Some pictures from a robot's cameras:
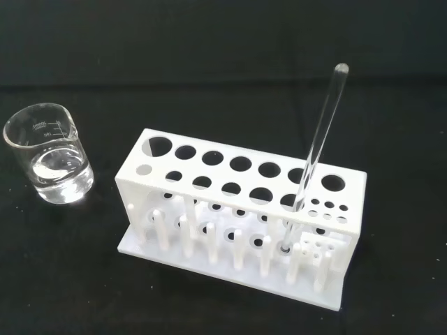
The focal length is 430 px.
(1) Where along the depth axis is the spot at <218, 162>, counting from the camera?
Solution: 0.434 m.
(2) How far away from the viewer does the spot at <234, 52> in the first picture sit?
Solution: 0.684 m.
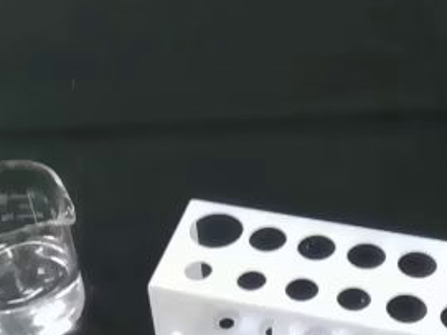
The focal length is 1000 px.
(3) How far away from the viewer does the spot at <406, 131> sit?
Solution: 0.772 m.
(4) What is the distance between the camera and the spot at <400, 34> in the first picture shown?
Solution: 0.704 m.
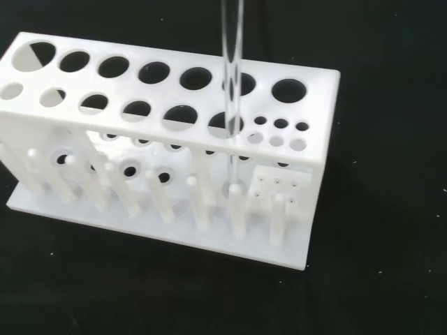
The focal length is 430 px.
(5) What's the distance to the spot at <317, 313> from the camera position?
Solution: 0.276 m.
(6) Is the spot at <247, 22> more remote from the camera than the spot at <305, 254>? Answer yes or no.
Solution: Yes.
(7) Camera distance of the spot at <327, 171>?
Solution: 0.330 m.
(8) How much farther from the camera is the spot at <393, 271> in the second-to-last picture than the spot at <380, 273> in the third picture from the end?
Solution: 0.117 m.
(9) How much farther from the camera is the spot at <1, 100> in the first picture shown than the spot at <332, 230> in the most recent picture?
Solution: 0.313 m.
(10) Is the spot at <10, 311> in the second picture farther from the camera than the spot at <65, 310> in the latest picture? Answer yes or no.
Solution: Yes.
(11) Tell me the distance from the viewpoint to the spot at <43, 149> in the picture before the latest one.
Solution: 0.784 m.
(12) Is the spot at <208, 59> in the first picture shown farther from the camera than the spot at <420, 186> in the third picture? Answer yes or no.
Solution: Yes.
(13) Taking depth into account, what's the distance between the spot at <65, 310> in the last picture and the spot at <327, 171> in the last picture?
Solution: 0.212 m.
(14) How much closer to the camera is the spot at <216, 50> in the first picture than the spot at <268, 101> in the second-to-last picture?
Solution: 0.124 m.
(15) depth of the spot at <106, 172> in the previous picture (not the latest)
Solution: 0.759 m.
